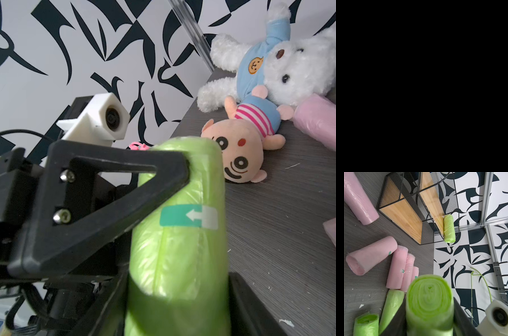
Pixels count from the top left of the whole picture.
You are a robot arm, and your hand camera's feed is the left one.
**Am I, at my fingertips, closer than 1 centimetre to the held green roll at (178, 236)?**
No.

